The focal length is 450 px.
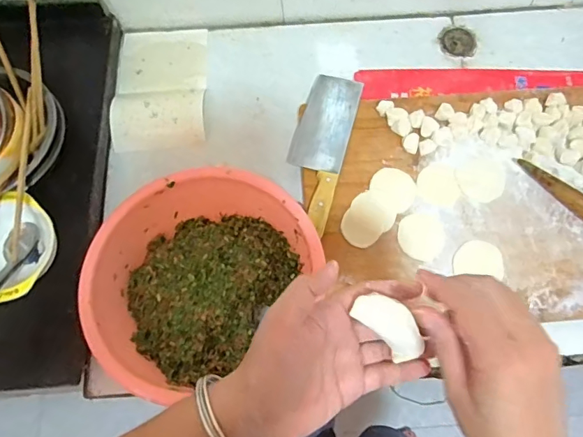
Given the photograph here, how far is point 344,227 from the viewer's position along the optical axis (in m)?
0.648

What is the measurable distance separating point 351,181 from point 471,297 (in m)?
0.427

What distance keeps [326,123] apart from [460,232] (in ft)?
0.857

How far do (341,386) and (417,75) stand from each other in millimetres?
617

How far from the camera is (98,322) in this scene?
1.870 feet

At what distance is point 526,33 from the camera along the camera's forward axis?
2.574ft

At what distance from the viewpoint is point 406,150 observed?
2.246ft

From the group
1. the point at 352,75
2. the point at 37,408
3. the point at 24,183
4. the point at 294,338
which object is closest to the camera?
the point at 294,338

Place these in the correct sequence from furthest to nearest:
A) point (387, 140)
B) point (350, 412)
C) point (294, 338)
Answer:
point (350, 412), point (387, 140), point (294, 338)

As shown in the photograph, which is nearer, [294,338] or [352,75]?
[294,338]

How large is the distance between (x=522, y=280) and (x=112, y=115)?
2.191ft

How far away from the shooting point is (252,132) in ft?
2.473

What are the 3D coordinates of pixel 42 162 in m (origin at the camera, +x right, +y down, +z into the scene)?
(-0.321, -0.073, 0.616)

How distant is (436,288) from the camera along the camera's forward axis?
269mm

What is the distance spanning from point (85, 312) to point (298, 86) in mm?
475

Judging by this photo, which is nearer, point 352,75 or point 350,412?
point 352,75

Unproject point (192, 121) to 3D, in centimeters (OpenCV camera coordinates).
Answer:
(-15.8, -15.6, 74.3)

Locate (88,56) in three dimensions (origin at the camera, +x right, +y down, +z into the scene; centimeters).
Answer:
(-31.8, -25.4, 74.2)

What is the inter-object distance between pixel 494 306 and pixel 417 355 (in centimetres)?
7.9

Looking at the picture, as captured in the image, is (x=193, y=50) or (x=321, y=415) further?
(x=193, y=50)

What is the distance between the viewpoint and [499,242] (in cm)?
63.5

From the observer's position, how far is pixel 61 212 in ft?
2.209

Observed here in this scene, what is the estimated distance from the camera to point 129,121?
2.445 ft
